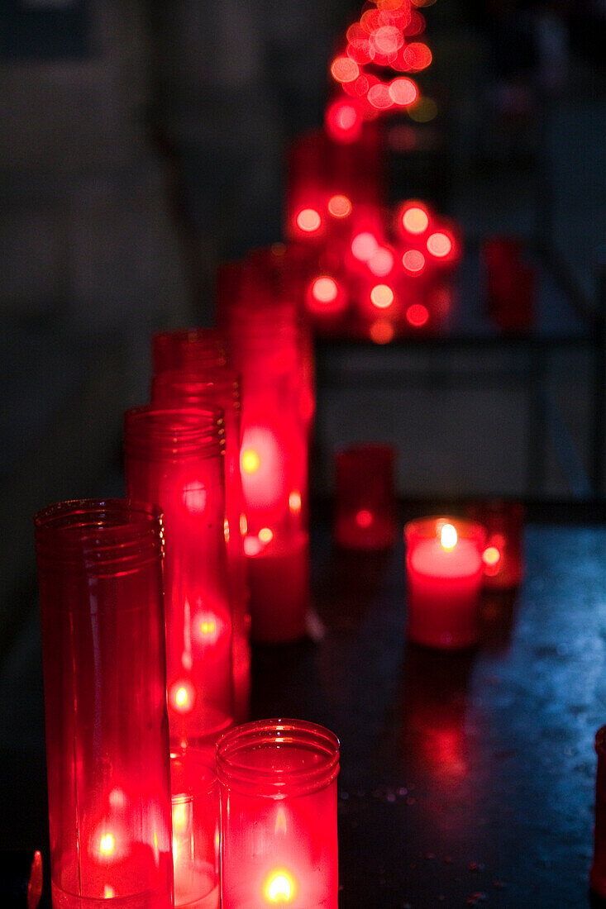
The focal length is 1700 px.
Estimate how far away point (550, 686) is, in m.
1.078
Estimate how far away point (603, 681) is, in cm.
108.2
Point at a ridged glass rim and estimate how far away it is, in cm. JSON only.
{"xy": [99, 534], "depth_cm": 73.2}
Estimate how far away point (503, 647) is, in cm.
114.0
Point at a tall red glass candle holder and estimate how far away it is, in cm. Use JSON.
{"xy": [231, 407], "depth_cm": 96.1}
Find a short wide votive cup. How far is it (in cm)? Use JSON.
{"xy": [443, 581], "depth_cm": 112.4}
